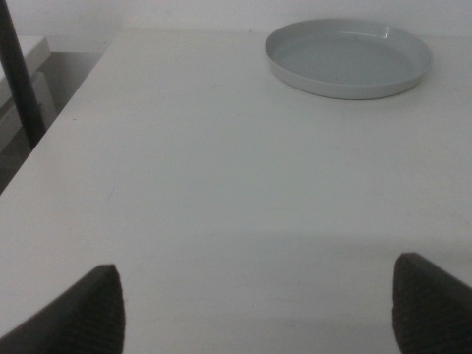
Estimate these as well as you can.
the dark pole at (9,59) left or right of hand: left
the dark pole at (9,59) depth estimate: 371 millimeters
